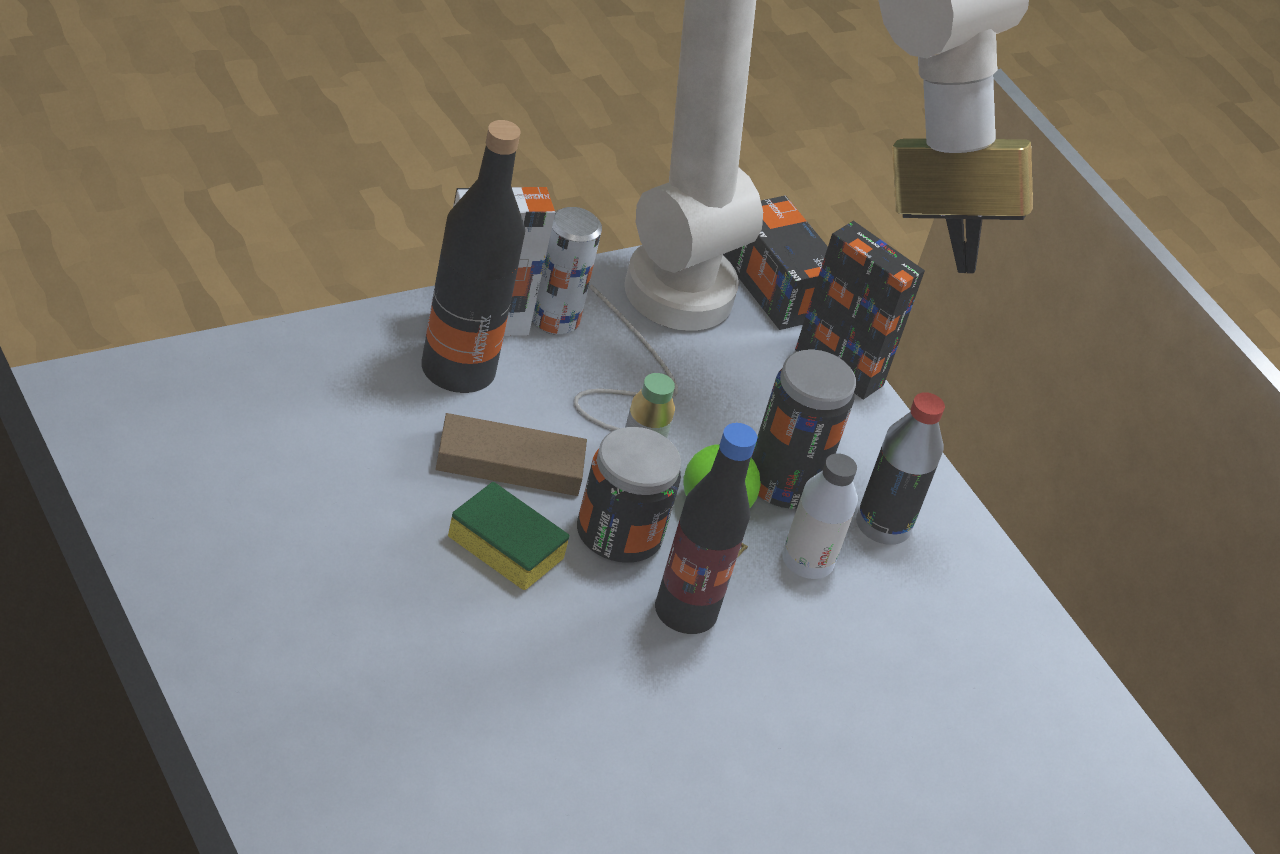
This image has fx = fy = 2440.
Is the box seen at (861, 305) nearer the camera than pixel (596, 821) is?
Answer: No
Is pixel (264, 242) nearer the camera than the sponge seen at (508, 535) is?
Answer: No
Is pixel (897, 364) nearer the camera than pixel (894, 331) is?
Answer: No
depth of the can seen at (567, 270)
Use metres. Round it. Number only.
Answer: 2.4
